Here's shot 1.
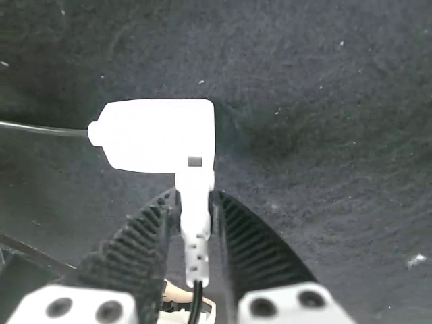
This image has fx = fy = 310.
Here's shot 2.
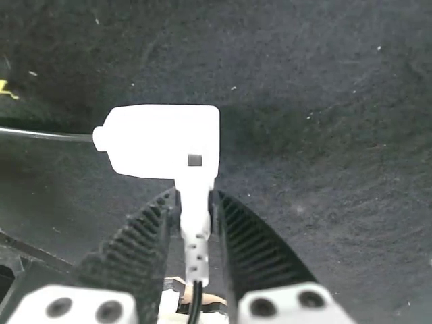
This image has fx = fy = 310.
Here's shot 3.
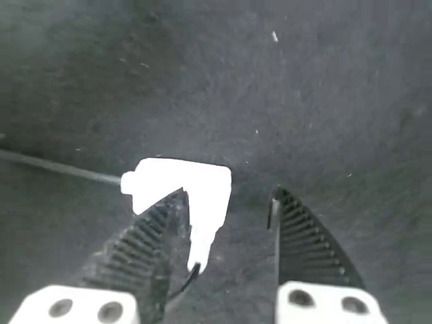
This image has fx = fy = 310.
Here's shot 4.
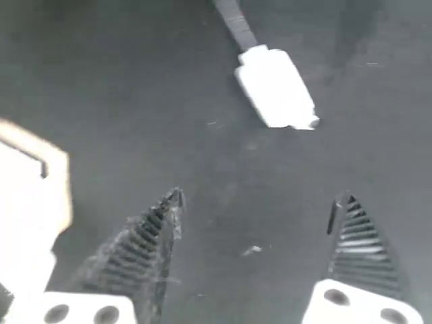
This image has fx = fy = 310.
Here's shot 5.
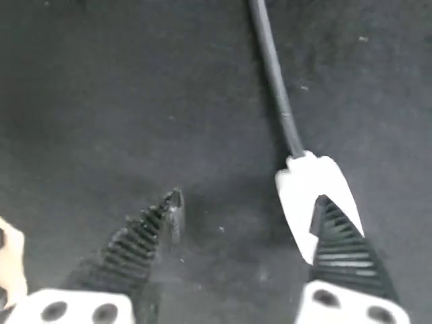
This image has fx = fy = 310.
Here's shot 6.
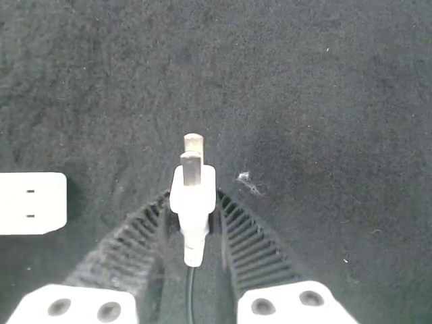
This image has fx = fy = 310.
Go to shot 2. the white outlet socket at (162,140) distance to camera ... 4.9 inches.
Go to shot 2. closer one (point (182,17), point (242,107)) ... Point (182,17).
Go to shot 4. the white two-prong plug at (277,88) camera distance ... 8.6 inches.
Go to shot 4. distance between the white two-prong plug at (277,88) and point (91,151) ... 5.6 inches.
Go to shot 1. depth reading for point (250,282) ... 3.3 inches.
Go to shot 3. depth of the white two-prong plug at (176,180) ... 6.7 inches.
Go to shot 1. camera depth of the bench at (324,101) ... 5.1 inches.
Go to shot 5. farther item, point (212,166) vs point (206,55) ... Point (212,166).
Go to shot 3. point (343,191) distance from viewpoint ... 7.1 inches.
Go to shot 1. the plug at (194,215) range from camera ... 4.8 inches.
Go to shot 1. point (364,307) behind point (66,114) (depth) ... 3.6 inches.
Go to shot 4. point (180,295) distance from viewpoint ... 11.7 inches.
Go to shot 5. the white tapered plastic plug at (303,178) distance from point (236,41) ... 2.7 inches.
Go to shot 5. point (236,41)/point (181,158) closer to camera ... Point (236,41).
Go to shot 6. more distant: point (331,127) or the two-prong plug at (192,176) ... Point (331,127).
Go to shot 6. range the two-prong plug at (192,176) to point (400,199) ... 5.2 inches.
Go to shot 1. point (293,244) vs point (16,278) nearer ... Point (293,244).
